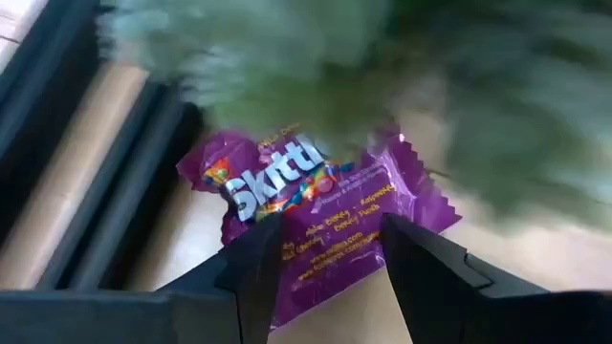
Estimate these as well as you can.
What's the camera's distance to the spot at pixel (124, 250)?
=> 113 mm
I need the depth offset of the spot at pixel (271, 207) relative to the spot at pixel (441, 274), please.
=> 39 mm
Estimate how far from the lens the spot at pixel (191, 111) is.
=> 122 mm
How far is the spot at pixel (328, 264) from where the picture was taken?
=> 110 mm
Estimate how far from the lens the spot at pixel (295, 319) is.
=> 112 mm
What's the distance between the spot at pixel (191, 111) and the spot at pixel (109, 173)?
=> 37 mm
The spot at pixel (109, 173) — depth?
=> 110 mm
